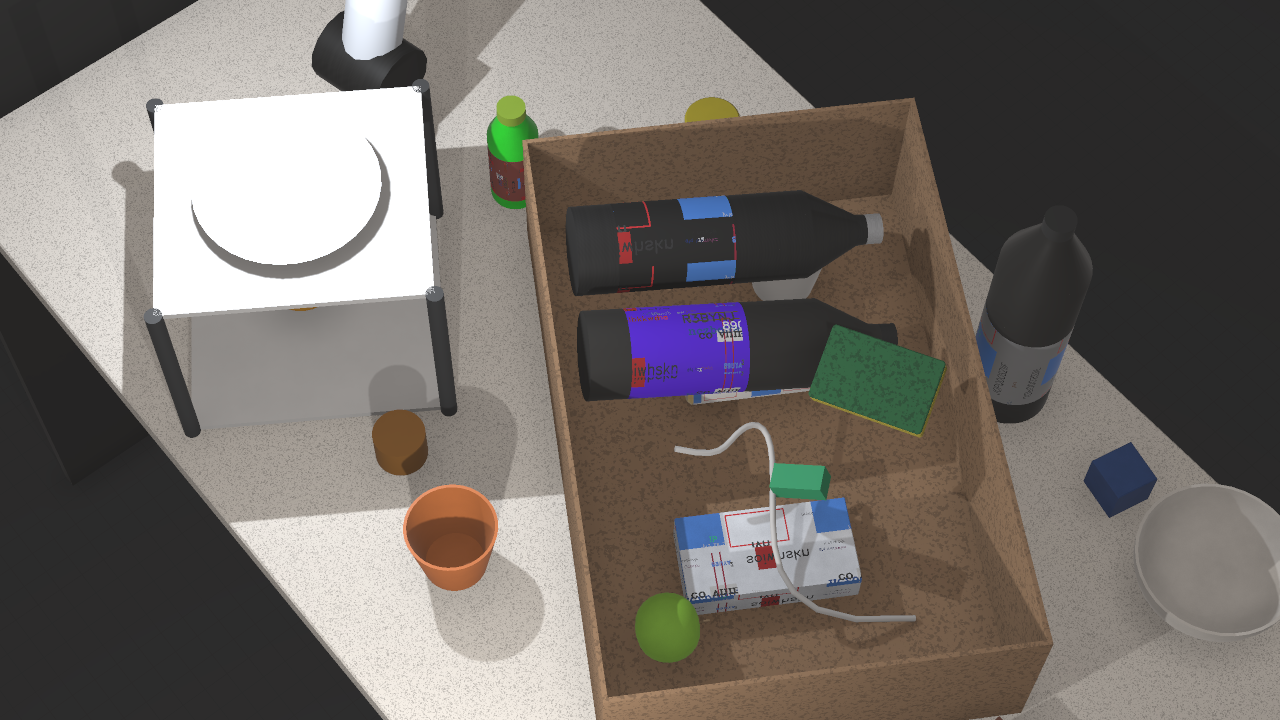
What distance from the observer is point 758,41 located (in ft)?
11.27

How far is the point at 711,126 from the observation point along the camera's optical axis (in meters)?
2.20

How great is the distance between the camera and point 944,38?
11.297 ft

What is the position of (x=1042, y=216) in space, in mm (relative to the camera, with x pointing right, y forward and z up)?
(606, 3279, 216)

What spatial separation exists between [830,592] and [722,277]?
0.32 metres

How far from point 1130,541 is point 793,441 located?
34.7cm

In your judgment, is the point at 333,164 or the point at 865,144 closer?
the point at 333,164

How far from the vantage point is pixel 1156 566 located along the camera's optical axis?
213.1 cm

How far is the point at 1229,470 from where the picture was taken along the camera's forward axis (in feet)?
10.07

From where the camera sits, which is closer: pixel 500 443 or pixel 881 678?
pixel 881 678

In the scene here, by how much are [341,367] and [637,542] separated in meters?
0.36

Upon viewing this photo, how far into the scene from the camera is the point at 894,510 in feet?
7.10

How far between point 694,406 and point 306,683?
3.013ft

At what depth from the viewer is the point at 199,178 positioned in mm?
2063

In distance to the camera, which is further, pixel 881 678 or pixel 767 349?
pixel 767 349

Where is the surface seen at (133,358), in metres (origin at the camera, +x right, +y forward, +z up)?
(-0.521, 2.241, 0.002)

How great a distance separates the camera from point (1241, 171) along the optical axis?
3.33m
